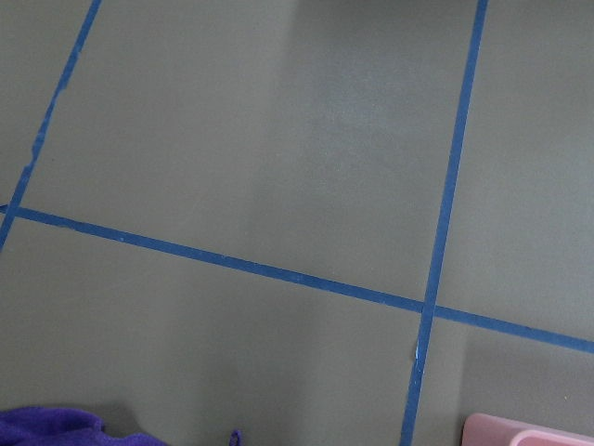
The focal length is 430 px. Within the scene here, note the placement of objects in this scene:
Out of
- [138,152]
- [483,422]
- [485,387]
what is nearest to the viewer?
[483,422]

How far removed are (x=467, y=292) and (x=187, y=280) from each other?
25.4 centimetres

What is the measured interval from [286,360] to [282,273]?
0.076 m

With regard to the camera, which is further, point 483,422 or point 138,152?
point 138,152

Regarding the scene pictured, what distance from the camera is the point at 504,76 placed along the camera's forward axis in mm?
434

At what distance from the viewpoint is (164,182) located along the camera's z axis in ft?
1.357

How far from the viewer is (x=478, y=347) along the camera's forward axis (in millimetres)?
376

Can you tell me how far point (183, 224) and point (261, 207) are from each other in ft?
0.246

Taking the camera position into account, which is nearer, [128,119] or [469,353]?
[469,353]

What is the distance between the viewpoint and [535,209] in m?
0.403

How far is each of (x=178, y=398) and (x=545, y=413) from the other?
314mm

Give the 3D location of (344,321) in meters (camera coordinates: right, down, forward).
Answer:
(0.042, 0.089, 0.383)

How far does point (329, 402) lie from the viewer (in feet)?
1.208

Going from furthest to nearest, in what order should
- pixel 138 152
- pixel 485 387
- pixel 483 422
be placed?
pixel 138 152
pixel 485 387
pixel 483 422

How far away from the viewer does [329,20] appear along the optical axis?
45.0 cm

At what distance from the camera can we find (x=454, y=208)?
404mm

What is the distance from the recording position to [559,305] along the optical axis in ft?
1.257

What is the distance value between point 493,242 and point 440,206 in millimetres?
58

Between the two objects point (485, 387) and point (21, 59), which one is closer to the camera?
point (485, 387)

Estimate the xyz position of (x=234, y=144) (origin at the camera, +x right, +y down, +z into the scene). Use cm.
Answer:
(-6.3, -7.6, 42.1)

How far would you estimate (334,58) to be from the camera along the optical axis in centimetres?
44.0

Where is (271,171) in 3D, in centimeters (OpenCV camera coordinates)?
(-2.6, -4.9, 41.5)

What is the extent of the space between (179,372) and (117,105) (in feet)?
0.874
